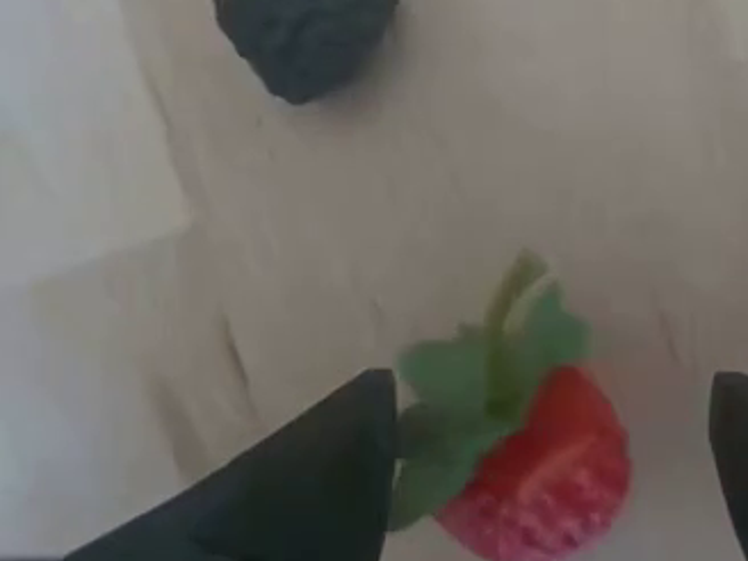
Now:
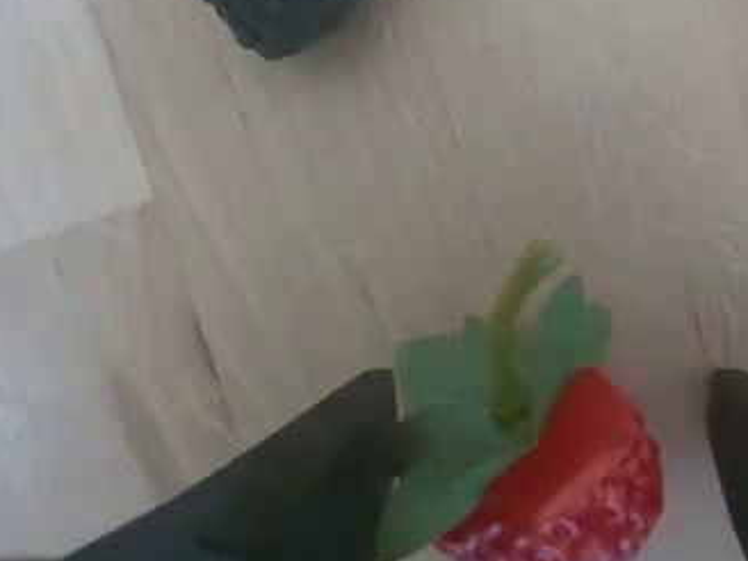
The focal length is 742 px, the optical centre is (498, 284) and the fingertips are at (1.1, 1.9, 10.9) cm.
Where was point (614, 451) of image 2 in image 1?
[586, 434]
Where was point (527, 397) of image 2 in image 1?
[514, 384]
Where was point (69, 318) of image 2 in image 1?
[117, 329]
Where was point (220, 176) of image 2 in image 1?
[250, 205]
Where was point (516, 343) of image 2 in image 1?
[506, 339]
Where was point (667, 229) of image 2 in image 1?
[637, 242]
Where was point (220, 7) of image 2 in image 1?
[253, 63]
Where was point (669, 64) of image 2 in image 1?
[640, 102]
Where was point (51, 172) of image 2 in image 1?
[106, 205]
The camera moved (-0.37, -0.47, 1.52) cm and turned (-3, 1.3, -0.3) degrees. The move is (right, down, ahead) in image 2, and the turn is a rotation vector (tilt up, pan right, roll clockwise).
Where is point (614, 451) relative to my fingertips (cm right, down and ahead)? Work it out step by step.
In image 1: (586, 434)
Lens distortion: small
Corrected for the turn = (586, 434) rotated by (3, -1.3, 0.3) degrees = (568, 394)
Shift in y = 394 - 451 = -57 px
Pixels from centre = 394 - 284 = 110 px
Depth = (focal length * move down - pixels from centre * move ahead) / shift = (742 * (-0.47) - 110 * 1.52) / (-57) = (-348.74 - 167.2) / (-57) = -515.94 / (-57) = 9.1 cm
Right of the camera = (x - centre x) * depth / focal length = (614 - 498) * 9.1 / 742 = 1.4 cm
Down from the camera = (y - centre y) * depth / focal length = (451 - 284) * 9.1 / 742 = 2.0 cm
Offset = (right, down, depth) - fingertips = (1.4, 2.0, 9.1) - (1.1, 1.9, 10.9) = (0.3, 0.1, -1.8) cm
Would closing now pinch that exact spot? yes
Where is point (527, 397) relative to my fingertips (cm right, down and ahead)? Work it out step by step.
In image 1: (514, 384)
Lens distortion: small
Corrected for the turn = (514, 384) rotated by (3, -1.3, 0.3) degrees = (497, 345)
Shift in y = 345 - 397 = -52 px
Pixels from centre = 345 - 284 = 61 px
Depth = (focal length * move down - pixels from centre * move ahead) / shift = (742 * (-0.47) - 61 * 1.52) / (-52) = (-348.74 - 92.72) / (-52) = -441.46 / (-52) = 8.5 cm
Right of the camera = (x - centre x) * depth / focal length = (527 - 498) * 8.5 / 742 = 0.3 cm
Down from the camera = (y - centre y) * depth / focal length = (397 - 284) * 8.5 / 742 = 1.3 cm
Offset = (right, down, depth) - fingertips = (0.3, 1.3, 8.5) - (1.1, 1.9, 10.9) = (-0.8, -0.6, -2.4) cm
Would closing now pinch that exact spot? maybe
